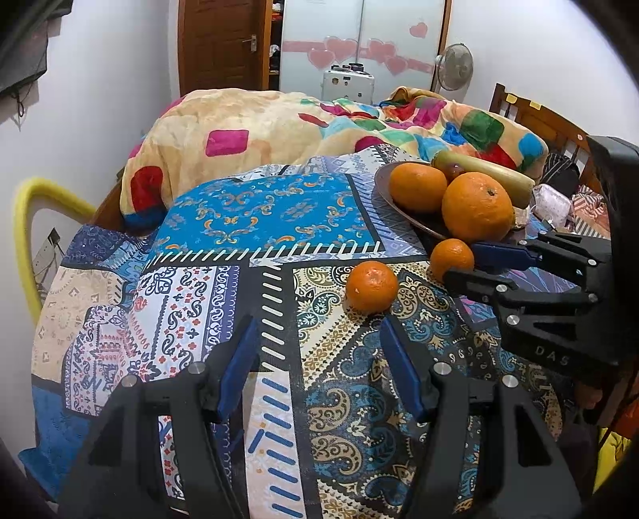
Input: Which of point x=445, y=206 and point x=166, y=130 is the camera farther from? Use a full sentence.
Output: As for point x=445, y=206 and point x=166, y=130, the farther away is point x=166, y=130.
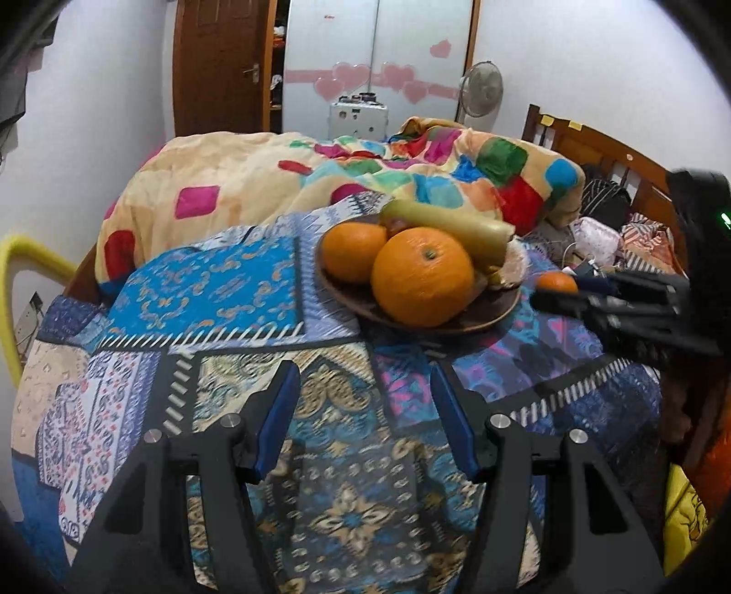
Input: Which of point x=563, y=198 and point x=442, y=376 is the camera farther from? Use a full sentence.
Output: As for point x=563, y=198 and point x=442, y=376, the farther away is point x=563, y=198.
